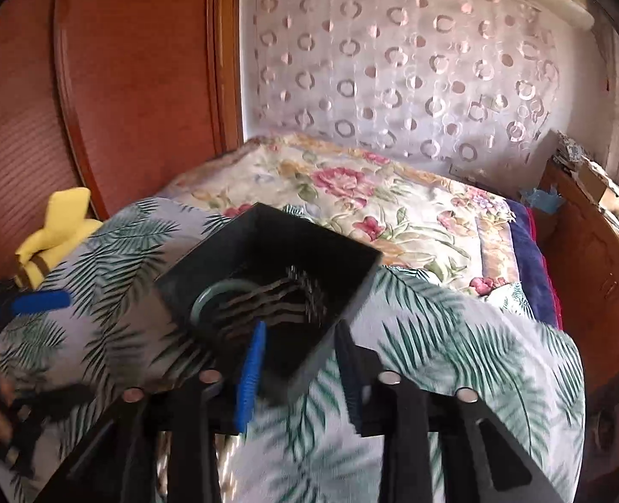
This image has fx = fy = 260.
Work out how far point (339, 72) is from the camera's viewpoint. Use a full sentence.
Point (339, 72) appears at a camera distance of 61.1 inches.
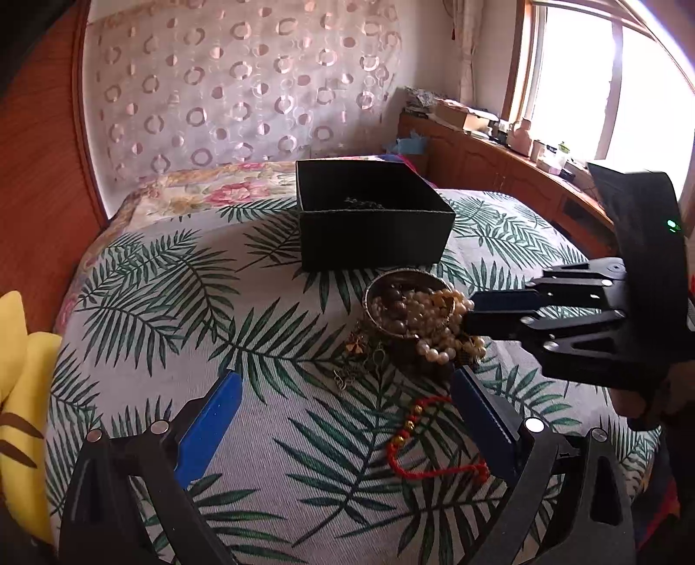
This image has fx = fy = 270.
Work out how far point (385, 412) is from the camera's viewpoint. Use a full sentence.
Point (385, 412) appears at a camera distance of 5.6 inches.
